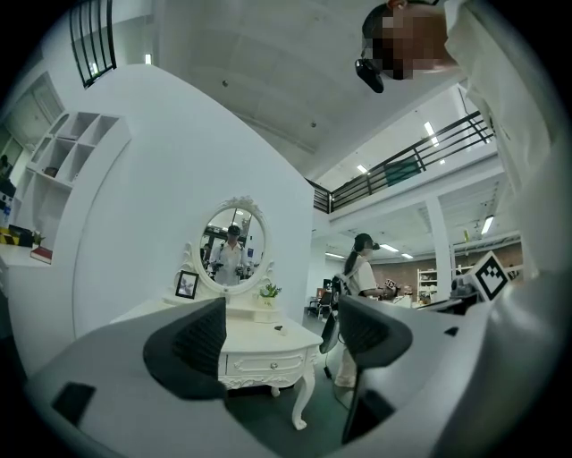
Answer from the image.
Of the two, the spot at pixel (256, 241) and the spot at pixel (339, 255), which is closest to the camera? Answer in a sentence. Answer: The spot at pixel (256, 241) is in front.
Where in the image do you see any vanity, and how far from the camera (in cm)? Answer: (264, 343), 51.4 centimetres
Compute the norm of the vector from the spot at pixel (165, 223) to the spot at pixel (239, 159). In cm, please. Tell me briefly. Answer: Somewhere around 78.5 centimetres.
